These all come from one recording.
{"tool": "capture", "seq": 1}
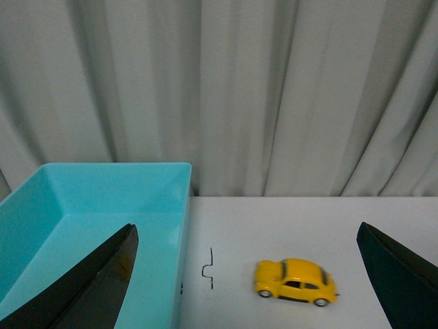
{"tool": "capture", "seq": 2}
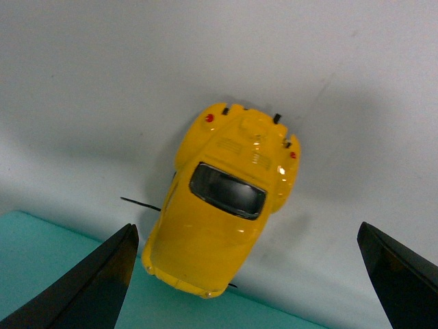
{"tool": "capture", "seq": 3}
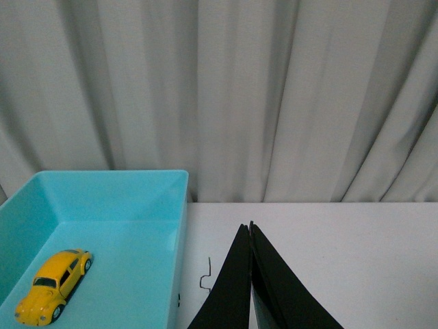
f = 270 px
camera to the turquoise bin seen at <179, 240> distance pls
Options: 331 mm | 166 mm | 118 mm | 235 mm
331 mm
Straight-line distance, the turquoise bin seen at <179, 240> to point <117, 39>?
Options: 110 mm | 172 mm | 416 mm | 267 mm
267 mm
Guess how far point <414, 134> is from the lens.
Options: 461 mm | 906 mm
461 mm
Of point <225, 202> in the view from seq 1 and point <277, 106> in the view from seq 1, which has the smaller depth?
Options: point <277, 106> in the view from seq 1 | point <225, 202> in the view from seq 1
point <277, 106> in the view from seq 1
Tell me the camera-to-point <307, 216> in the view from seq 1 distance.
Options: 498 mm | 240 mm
498 mm
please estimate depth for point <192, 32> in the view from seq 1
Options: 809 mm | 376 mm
376 mm
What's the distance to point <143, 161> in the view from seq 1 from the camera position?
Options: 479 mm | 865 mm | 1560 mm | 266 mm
479 mm
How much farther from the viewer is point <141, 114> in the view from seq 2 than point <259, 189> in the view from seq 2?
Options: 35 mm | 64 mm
35 mm
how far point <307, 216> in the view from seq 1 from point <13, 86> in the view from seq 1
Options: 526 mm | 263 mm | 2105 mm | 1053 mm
526 mm
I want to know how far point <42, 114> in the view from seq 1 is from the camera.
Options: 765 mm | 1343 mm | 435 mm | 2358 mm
435 mm
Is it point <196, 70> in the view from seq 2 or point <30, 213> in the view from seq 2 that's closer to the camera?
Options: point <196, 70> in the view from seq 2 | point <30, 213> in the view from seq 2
point <196, 70> in the view from seq 2
